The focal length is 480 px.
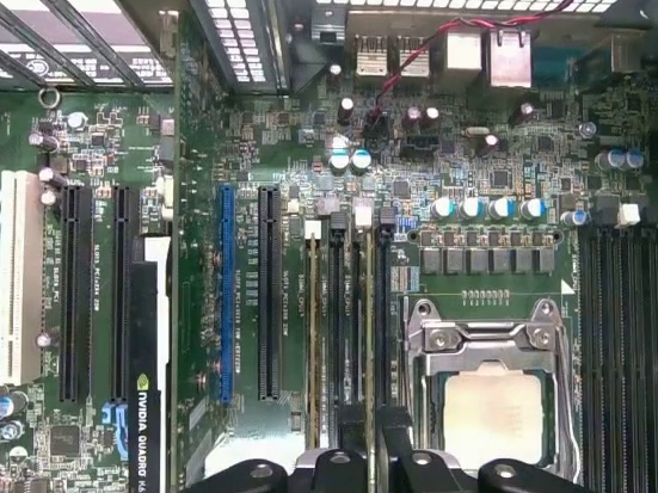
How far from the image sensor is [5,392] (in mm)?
198

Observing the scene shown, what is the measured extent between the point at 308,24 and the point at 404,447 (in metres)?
0.156

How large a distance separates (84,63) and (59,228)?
7.0 cm

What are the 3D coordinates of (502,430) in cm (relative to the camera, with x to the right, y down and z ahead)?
(7.4, 7.9, 20.0)

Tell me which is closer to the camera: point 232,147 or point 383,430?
point 383,430

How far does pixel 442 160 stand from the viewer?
0.212 meters

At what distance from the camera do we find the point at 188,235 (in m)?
0.145

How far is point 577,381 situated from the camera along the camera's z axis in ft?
0.686

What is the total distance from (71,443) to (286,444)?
91mm

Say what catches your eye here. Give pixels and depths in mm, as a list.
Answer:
- processor socket (493, 383): 201 mm

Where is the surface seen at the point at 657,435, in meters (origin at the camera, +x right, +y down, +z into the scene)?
(0.148, 0.085, 0.207)

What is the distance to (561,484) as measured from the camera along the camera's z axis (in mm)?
95

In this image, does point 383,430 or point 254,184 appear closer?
point 383,430

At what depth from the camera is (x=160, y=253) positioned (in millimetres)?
142

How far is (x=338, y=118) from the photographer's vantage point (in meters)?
0.211

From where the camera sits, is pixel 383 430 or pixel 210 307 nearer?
pixel 383 430

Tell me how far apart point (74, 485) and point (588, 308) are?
23.5 centimetres

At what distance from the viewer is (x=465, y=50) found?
7.31 inches
